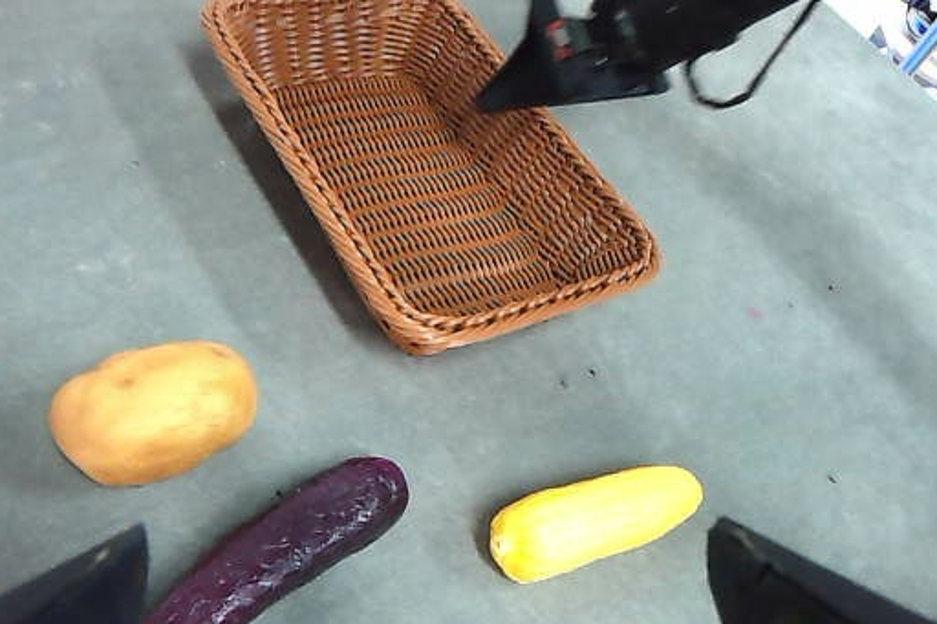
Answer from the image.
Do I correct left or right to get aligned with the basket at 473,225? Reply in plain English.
For the basket, it's right.
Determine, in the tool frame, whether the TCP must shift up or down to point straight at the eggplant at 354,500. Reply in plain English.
Shift down.
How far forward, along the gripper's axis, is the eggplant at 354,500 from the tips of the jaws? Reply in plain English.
That'd be 0.222 m.
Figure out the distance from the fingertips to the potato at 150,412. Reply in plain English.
Distance is 0.257 m.
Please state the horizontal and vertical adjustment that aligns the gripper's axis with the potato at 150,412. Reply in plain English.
It's 0.121 m left and 0.066 m down.
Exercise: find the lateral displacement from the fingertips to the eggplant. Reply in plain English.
My estimate is 0.035 m left.
